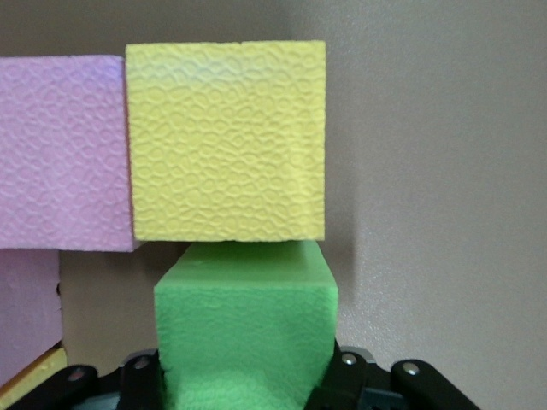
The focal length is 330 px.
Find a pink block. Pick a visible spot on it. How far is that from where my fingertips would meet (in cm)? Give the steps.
Where the fingertips would meet: at (253, 326), depth ≈ 16.4 cm
Pink block: at (65, 196), depth ≈ 10.1 cm
Forward = object depth - fingertip depth = 10.1 - 16.4 = -6.3 cm
Right of the fingertips ≈ -5.4 cm
Down from the fingertips ≈ -6.3 cm
Straight-line distance = √(forward² + right² + down²) = √((-6.3)² + (-5.4)² + (-6.3)²) = 10.4 cm
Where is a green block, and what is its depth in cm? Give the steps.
Pixel: (245, 311)
Edges: (158, 326), (335, 325)
Apparent span = √((335 - 158)² + (326 - 325)²) = 177 px
Physical span ≈ 5.7 cm
Depth = focal length · physical span / apparent span = 330 · 5.7 / 177 = 10.6 cm
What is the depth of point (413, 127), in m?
0.158
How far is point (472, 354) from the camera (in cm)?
16.8
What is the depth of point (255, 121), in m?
0.098
